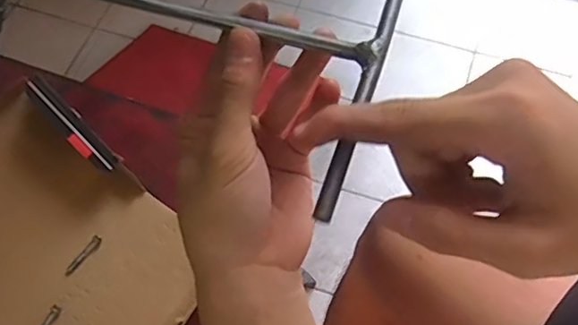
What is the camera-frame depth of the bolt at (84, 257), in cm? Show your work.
Edges: (100, 236), (66, 276)
True size across the view: about 4.9 cm
Size in the image = sqrt((100 - 66)^2 + (276 - 236)^2) = 52 px
Focal length: about 580 px
Depth = focal length * true size / size in the image = 580 * 4.9 / 52 = 54.7 cm
